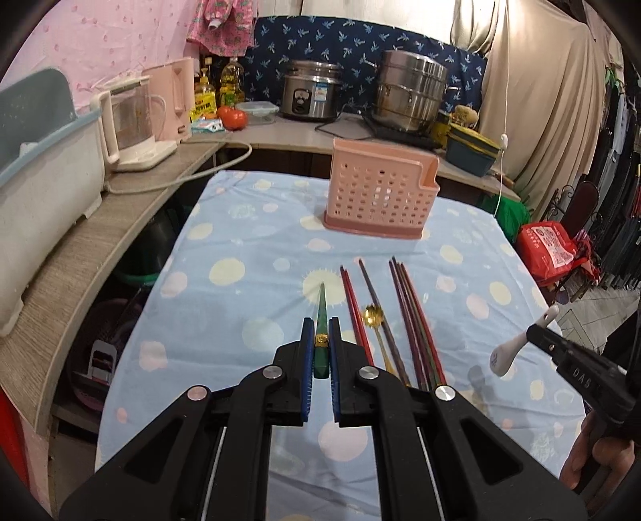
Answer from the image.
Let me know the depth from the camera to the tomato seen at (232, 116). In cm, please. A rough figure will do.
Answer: The range from the camera to the tomato seen at (232, 116) is 69 centimetres.
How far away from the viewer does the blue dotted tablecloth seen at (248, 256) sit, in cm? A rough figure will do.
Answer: The distance between the lens and the blue dotted tablecloth seen at (248, 256) is 36 centimetres.
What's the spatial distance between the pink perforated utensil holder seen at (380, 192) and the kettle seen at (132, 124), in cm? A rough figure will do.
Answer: As the crow flies, the pink perforated utensil holder seen at (380, 192) to the kettle seen at (132, 124) is 55 centimetres.
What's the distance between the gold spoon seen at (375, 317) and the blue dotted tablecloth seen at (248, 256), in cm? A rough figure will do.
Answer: The real-world distance between the gold spoon seen at (375, 317) and the blue dotted tablecloth seen at (248, 256) is approximately 20 centimetres.
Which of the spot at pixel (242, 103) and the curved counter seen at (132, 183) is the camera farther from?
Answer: Of the pair the spot at pixel (242, 103) and the curved counter seen at (132, 183), the one farther out is the spot at pixel (242, 103).
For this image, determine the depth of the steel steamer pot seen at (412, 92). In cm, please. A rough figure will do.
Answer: The range from the camera to the steel steamer pot seen at (412, 92) is 68 centimetres.
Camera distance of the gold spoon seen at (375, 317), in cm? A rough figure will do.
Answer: The camera is separated from the gold spoon seen at (375, 317) by 29 centimetres.
